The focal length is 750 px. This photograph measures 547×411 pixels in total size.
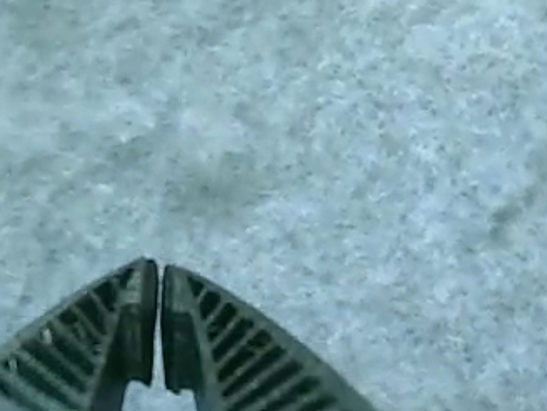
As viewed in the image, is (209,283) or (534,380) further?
(534,380)

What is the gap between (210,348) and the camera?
10.7 centimetres

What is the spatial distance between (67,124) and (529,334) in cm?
10.0

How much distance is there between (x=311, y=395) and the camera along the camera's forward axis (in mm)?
98

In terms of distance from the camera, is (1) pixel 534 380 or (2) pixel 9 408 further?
(1) pixel 534 380

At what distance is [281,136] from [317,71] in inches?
0.65

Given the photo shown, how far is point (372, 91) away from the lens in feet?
0.519

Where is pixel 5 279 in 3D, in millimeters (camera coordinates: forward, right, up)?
(149, -54, -15)

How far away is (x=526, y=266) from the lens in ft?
0.496

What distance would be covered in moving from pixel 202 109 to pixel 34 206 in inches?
1.58

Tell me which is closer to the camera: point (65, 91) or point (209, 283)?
point (209, 283)

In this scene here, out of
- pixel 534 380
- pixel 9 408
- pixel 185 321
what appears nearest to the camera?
pixel 9 408

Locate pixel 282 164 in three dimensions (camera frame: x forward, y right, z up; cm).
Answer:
(15.4, 0.2, 0.8)

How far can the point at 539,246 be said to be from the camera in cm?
15.2

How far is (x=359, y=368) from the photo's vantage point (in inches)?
5.77

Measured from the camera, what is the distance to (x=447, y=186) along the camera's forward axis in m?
0.154

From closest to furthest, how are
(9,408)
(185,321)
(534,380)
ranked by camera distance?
(9,408)
(185,321)
(534,380)

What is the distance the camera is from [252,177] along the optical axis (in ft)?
0.504

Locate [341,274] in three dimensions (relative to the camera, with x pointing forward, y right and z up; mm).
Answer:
(150, 13, -13)

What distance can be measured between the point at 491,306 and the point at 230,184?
0.055m

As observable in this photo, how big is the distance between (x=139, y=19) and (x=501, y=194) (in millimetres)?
84

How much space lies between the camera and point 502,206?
0.154m

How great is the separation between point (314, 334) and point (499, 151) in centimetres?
5.3
